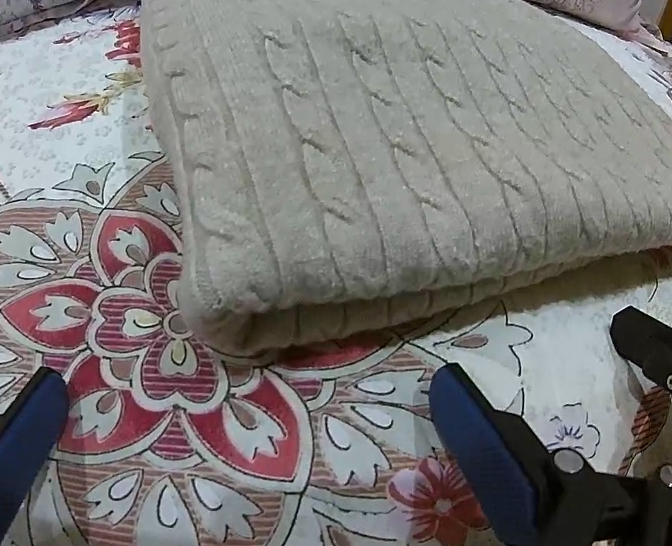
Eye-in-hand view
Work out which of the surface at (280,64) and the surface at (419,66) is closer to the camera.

The surface at (280,64)

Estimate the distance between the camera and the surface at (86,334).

10.8 centimetres

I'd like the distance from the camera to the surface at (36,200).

13.2 centimetres

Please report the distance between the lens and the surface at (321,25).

11.9 centimetres

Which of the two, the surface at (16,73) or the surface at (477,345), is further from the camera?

The surface at (16,73)

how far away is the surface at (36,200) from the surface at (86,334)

6.5 centimetres

